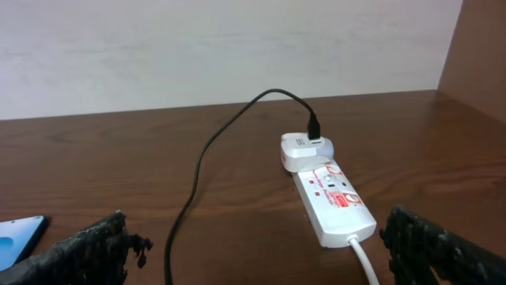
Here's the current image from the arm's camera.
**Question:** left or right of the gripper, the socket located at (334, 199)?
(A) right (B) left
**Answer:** (A)

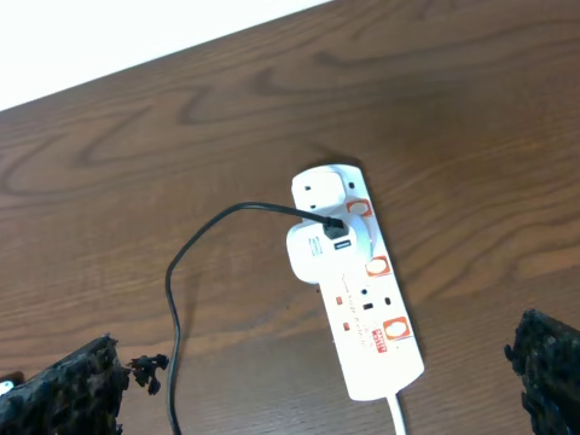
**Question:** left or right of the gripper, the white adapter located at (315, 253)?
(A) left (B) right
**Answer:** (B)

